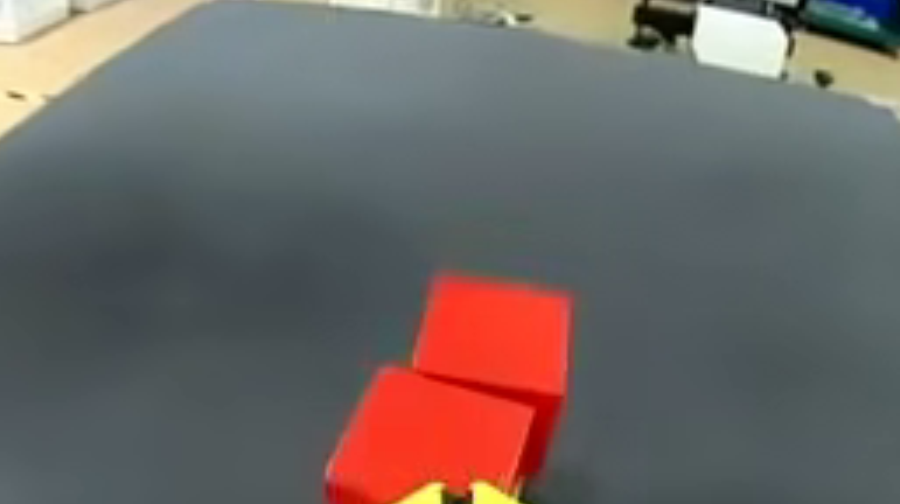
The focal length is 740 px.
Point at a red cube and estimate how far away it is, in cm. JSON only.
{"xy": [499, 337], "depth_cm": 15.1}
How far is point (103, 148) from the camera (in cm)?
42.2
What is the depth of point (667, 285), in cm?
36.6
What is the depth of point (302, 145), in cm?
44.8
